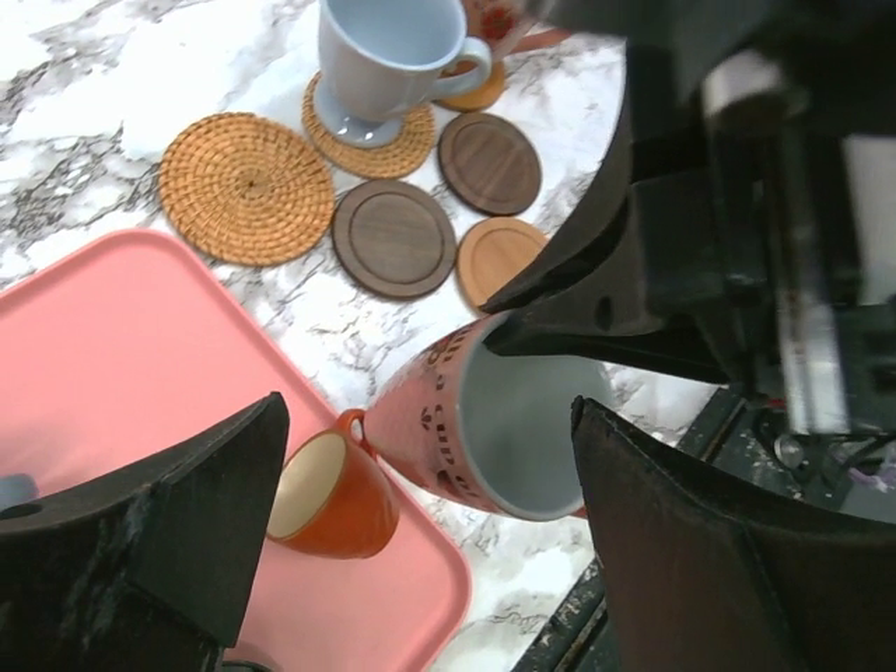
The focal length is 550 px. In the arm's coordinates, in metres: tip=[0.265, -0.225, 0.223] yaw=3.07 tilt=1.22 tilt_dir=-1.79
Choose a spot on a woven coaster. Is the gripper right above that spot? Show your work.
Woven coaster: pixel (247, 195)
Going straight down, the gripper lands at: (335, 464)
Gap right in the picture ~ -0.059 m
Gap up in the picture ~ 0.171 m
Picture right, in the arm's axes = (cos(yaw), sin(yaw)) = (cos(3.07), sin(3.07)) = (-0.997, 0.072)
Picture up, in the arm's axes = (-sin(yaw), cos(yaw)) = (-0.072, -0.997)
Move = gap right * picture right + gap up * picture up = -0.059 * (-0.997, 0.072) + 0.171 * (-0.072, -0.997) = (0.047, -0.175) m
Goal = tip + move = (0.265, -0.225) + (0.047, -0.175) = (0.312, -0.400) m
Distance to move = sqrt(0.047**2 + (-0.175)**2) = 0.181 m
Lined up (within 0.02 m)? 0.181 >= 0.02, so no
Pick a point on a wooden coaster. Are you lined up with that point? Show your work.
Wooden coaster: pixel (394, 234)
Going straight down, the gripper lands at: (335, 464)
Gap right in the picture ~ 0.038 m
Gap up in the picture ~ 0.162 m
Picture right, in the arm's axes = (cos(yaw), sin(yaw)) = (cos(3.07), sin(3.07)) = (-0.997, 0.072)
Picture up, in the arm's axes = (-sin(yaw), cos(yaw)) = (-0.072, -0.997)
Move = gap right * picture right + gap up * picture up = 0.038 * (-0.997, 0.072) + 0.162 * (-0.072, -0.997) = (-0.050, -0.159) m
Goal = tip + move = (0.265, -0.225) + (-0.050, -0.159) = (0.215, -0.384) m
Distance to move = sqrt((-0.050)**2 + (-0.159)**2) = 0.167 m
Lined up (within 0.02 m)? 0.167 >= 0.02, so no
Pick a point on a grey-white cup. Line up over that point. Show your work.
Grey-white cup: pixel (374, 69)
Going straight down, the gripper lands at: (335, 464)
Gap right in the picture ~ 0.001 m
Gap up in the picture ~ 0.211 m
Picture right, in the arm's axes = (cos(yaw), sin(yaw)) = (cos(3.07), sin(3.07)) = (-0.997, 0.072)
Picture up, in the arm's axes = (-sin(yaw), cos(yaw)) = (-0.072, -0.997)
Move = gap right * picture right + gap up * picture up = 0.001 * (-0.997, 0.072) + 0.211 * (-0.072, -0.997) = (-0.016, -0.210) m
Goal = tip + move = (0.265, -0.225) + (-0.016, -0.210) = (0.249, -0.435) m
Distance to move = sqrt((-0.016)**2 + (-0.210)**2) = 0.211 m
Lined up before moving (within 0.02 m)? 0.211 >= 0.02, so no
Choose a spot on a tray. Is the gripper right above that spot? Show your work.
Tray: pixel (126, 329)
Going straight down, the gripper lands at: (335, 464)
Gap right in the picture ~ -0.114 m
Gap up in the picture ~ 0.075 m
Picture right, in the arm's axes = (cos(yaw), sin(yaw)) = (cos(3.07), sin(3.07)) = (-0.997, 0.072)
Picture up, in the arm's axes = (-sin(yaw), cos(yaw)) = (-0.072, -0.997)
Move = gap right * picture right + gap up * picture up = -0.114 * (-0.997, 0.072) + 0.075 * (-0.072, -0.997) = (0.108, -0.083) m
Goal = tip + move = (0.265, -0.225) + (0.108, -0.083) = (0.373, -0.308) m
Distance to move = sqrt(0.108**2 + (-0.083)**2) = 0.136 m
Lined up (within 0.02 m)? 0.136 >= 0.02, so no
